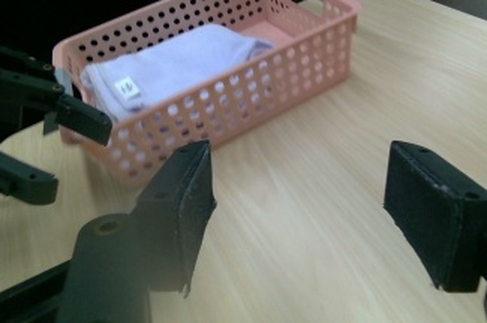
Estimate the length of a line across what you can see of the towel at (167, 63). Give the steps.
True size ≈ 17.6 cm
Edges: (95, 96), (236, 32)
Size in pixels = √((236 − 95)² + (96 − 32)²) = 155 px
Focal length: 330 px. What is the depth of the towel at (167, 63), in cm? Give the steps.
Depth = focal length × true size / size in pixels = 330 × 17.6 / 155 = 37.5 cm
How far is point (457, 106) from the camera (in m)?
0.318
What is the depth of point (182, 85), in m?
0.357
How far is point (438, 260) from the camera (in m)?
0.077
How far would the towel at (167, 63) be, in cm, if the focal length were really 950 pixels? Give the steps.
Depth = focal length × true size / size in pixels = 950 × 17.6 / 155 = 107.9 cm
